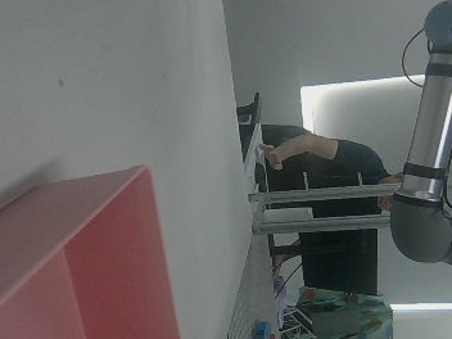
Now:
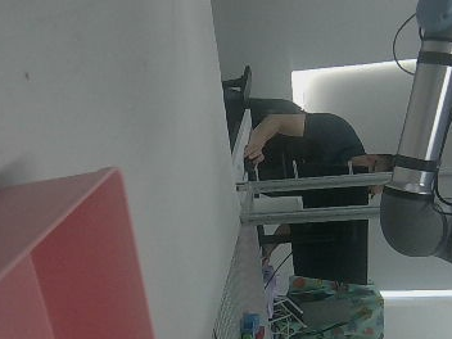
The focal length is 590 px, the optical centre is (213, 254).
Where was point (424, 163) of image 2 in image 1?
[433, 171]
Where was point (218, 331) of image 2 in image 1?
[231, 337]
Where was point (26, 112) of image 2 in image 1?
[60, 116]
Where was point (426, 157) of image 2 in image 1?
[436, 165]
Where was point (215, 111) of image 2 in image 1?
[228, 122]
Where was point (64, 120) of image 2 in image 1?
[93, 124]
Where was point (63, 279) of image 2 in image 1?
[94, 271]
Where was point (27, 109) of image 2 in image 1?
[61, 113]
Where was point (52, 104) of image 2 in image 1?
[82, 109]
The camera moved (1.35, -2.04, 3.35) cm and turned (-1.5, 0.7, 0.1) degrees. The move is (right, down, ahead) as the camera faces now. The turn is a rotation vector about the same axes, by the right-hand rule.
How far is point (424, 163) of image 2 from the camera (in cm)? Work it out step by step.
In image 1: (433, 171)
Lens distortion: small
Corrected for the turn = (433, 171) rotated by (1.5, -0.7, -0.1) degrees = (426, 155)
Shift in y = 155 − 163 = -8 px, too small to triangulate
Depth ≈ 106.9 cm
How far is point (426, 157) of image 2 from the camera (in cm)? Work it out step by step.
In image 1: (436, 165)
Lens distortion: small
Corrected for the turn = (436, 165) rotated by (1.5, -0.7, -0.1) degrees = (429, 149)
Shift in y = 149 − 157 = -8 px, too small to triangulate
Depth ≈ 106.6 cm
